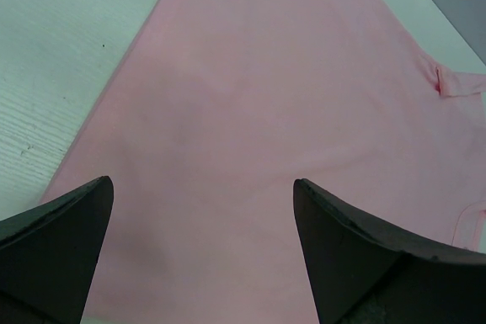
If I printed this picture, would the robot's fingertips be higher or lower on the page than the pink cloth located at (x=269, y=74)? Lower.
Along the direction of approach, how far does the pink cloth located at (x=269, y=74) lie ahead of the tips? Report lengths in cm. 17.7 cm.
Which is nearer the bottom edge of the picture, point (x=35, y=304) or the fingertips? Point (x=35, y=304).
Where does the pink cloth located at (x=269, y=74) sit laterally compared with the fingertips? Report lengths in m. 0.056 m right.
